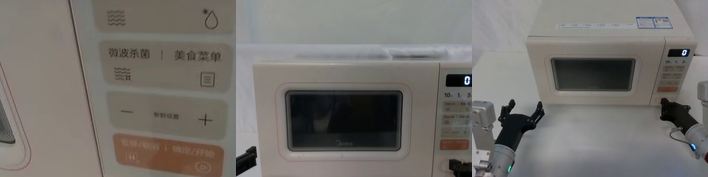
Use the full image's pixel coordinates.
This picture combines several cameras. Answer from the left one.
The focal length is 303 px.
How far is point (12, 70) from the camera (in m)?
0.164
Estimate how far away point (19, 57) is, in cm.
15.6
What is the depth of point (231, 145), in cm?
14.5
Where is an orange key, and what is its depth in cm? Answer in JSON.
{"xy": [168, 156], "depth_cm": 16.1}
